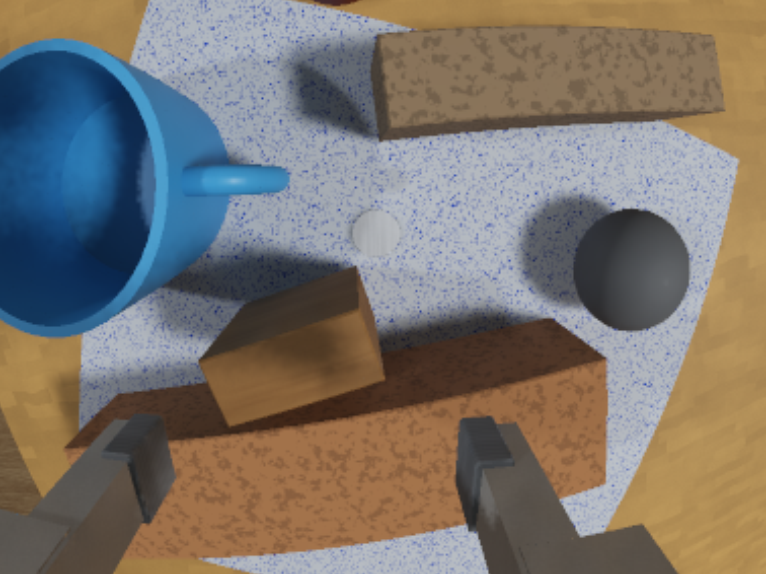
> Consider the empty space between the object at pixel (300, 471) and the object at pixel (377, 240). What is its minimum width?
About 4.7 cm.
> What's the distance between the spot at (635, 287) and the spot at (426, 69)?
About 11.9 cm.
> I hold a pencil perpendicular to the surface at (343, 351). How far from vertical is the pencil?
About 0°.
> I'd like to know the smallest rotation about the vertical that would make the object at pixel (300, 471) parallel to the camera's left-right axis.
About 10°.
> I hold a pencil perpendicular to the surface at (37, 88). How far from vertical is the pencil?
About 89°.
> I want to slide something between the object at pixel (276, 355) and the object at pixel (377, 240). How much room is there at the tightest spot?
About 0.6 cm.
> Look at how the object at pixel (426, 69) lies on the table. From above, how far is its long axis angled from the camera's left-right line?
About 7°.
